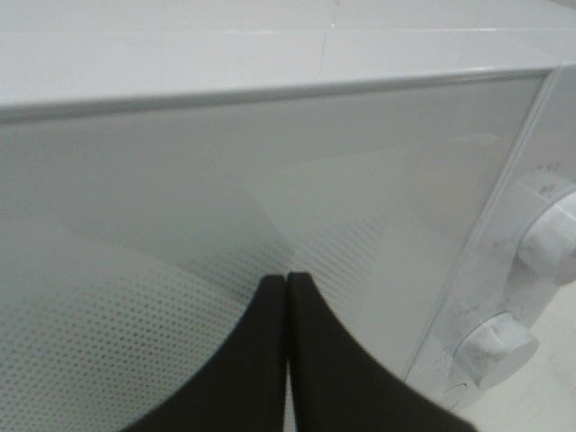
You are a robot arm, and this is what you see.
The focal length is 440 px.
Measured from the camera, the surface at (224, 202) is 11cm away.
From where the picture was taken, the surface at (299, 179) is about 11cm away.
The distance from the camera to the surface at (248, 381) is 7cm.
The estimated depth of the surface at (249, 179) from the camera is 11cm.
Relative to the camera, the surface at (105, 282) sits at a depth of 10cm.
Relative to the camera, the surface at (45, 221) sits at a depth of 9cm.
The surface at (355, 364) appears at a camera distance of 8cm.
